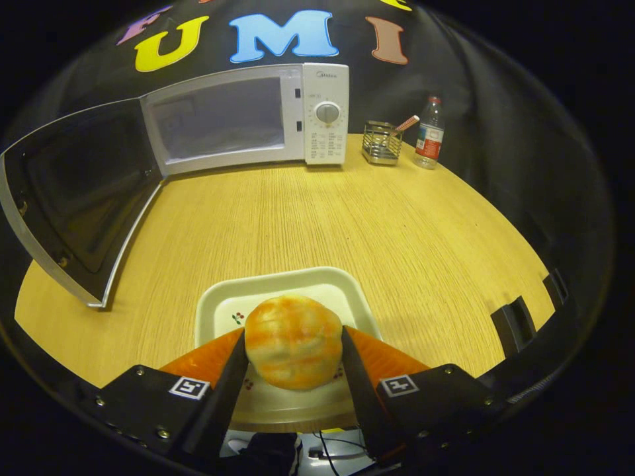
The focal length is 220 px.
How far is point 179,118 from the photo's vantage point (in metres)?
0.298

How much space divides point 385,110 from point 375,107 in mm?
40

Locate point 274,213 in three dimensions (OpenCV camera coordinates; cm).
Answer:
(-6.1, -4.0, 30.0)

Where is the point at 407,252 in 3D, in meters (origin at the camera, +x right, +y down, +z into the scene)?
(0.113, 0.019, 0.253)

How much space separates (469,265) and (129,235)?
47.2cm

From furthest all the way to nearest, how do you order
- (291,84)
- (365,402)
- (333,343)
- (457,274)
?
1. (291,84)
2. (457,274)
3. (333,343)
4. (365,402)

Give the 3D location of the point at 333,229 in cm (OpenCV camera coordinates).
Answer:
(2.0, -1.2, 28.2)

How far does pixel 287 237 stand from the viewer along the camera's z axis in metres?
0.267

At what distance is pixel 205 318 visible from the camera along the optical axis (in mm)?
158

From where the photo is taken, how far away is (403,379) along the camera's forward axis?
6.8cm

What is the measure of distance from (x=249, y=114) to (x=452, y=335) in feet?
1.606

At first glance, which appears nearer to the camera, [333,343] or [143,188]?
[333,343]

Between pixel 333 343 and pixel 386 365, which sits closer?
pixel 386 365

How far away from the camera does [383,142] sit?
418 mm

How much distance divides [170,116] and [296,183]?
31.2cm

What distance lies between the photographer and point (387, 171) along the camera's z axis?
1.390ft

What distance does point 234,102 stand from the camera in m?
0.304

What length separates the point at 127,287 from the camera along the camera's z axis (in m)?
0.182

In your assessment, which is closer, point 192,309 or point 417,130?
point 192,309

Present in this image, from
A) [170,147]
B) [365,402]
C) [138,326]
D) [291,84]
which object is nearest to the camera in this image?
[365,402]

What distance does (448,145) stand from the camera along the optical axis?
2.004ft

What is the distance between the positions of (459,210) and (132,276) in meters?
0.519

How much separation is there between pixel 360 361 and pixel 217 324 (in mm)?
136
